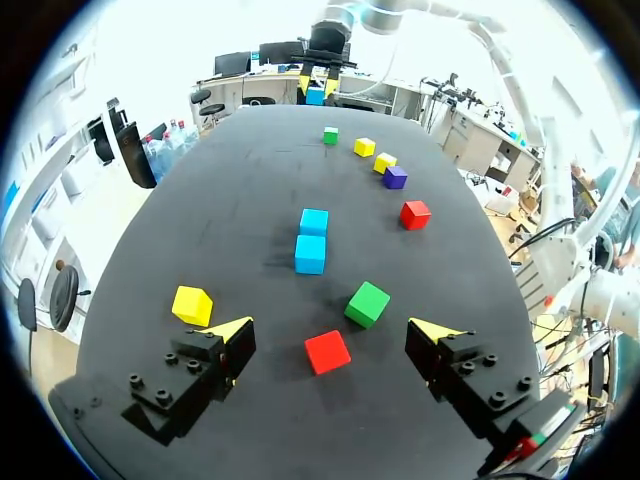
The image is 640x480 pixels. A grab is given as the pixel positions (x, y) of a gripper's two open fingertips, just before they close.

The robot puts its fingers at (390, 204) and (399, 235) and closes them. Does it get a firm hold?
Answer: No

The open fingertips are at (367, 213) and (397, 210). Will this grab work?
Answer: No

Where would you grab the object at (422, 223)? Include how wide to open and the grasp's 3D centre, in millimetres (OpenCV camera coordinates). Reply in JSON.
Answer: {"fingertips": [[395, 205], [416, 236]], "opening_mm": 63, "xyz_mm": [111, -36, 292]}

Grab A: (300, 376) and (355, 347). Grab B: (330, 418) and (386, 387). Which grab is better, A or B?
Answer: A

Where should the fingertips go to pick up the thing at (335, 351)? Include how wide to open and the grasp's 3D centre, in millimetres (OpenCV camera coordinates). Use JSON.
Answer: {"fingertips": [[297, 365], [351, 345]], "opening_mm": 53, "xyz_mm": [-4, 100, 170]}

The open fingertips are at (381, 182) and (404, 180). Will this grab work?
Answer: Yes

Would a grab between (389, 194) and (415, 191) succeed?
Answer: No

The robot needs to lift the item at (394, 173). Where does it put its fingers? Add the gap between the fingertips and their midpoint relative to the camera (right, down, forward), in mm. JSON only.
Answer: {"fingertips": [[383, 185], [407, 182]], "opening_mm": 56, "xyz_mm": [116, -106, 348]}

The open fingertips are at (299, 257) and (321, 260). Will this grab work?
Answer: No

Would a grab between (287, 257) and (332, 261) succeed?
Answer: Yes

